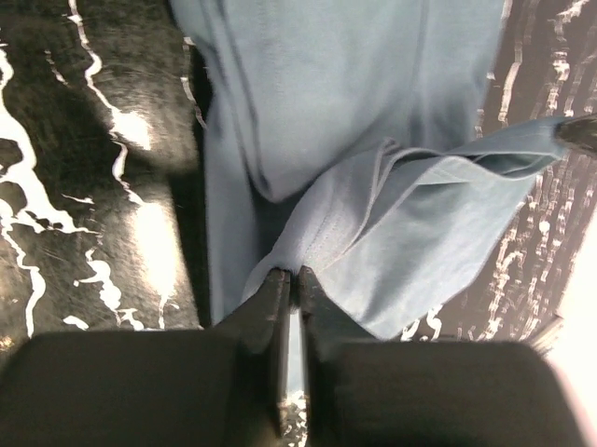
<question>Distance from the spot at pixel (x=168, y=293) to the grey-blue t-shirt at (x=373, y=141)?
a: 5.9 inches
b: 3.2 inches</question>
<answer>a</answer>
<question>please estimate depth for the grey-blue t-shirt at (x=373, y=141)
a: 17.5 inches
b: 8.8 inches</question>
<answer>b</answer>
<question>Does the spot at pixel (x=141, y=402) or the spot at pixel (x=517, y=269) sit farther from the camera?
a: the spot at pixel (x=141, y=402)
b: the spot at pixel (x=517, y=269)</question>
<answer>b</answer>
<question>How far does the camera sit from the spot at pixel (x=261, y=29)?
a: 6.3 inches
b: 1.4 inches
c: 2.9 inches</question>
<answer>a</answer>
